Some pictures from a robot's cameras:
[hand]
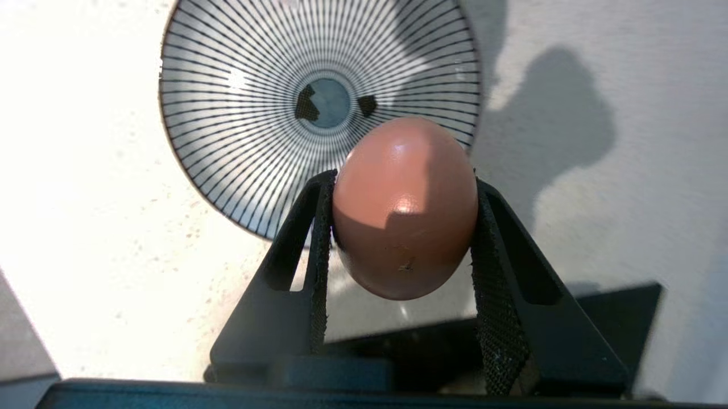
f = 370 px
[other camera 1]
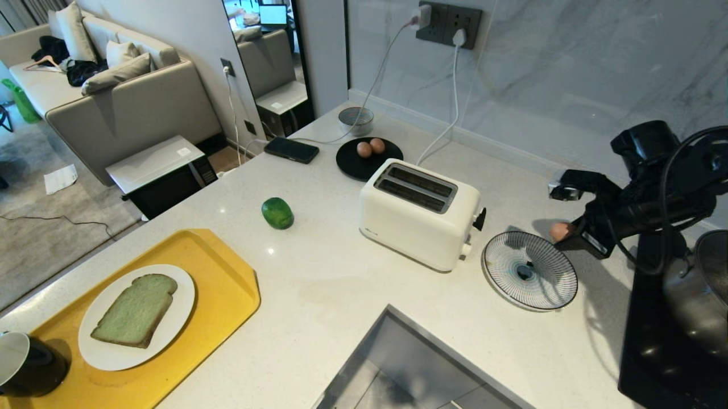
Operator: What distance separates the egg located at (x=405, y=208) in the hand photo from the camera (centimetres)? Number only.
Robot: 9.1
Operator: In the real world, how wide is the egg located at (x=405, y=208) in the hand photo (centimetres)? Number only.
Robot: 4.0
